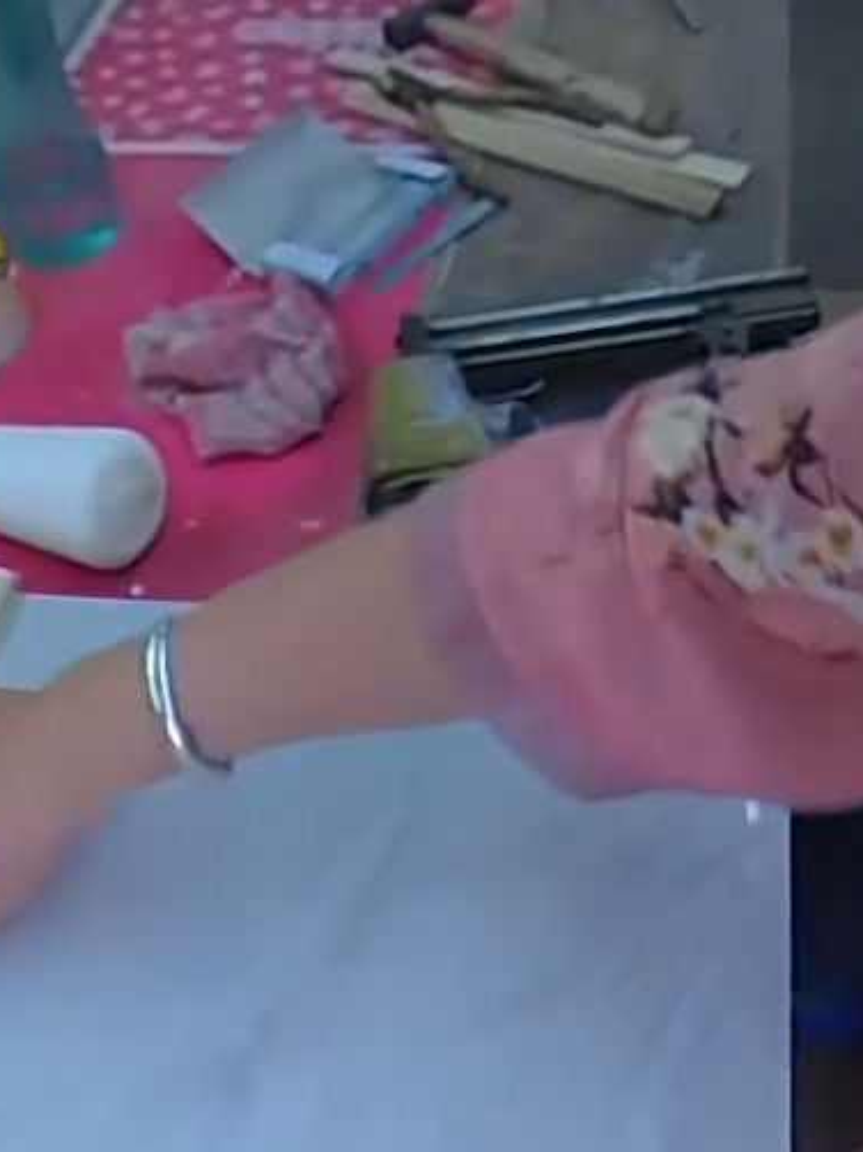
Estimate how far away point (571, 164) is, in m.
0.825
